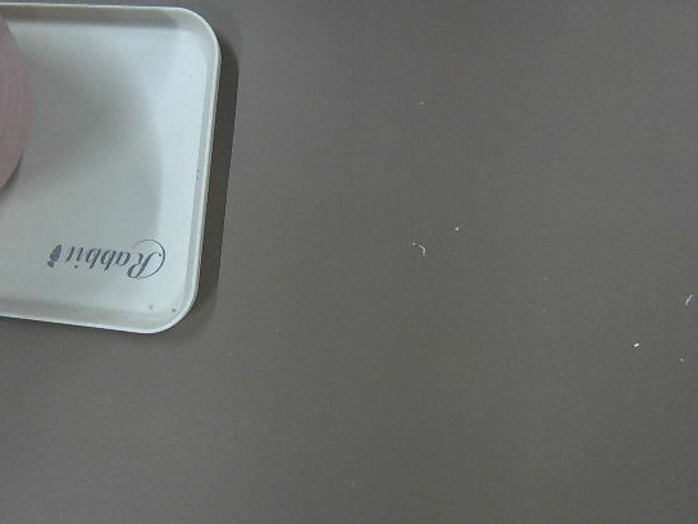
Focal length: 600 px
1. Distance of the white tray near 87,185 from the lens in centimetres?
42 cm
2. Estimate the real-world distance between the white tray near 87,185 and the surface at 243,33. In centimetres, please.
15 cm
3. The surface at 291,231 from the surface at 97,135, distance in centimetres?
16 cm
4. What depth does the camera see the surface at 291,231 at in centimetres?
41 cm
